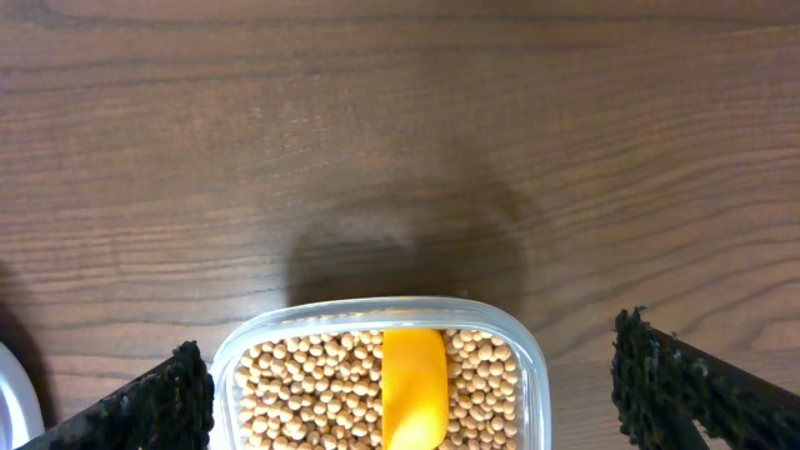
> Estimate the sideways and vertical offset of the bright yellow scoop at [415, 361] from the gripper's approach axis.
right 9 mm, down 66 mm
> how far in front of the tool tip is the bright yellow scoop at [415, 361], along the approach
roughly 73 mm
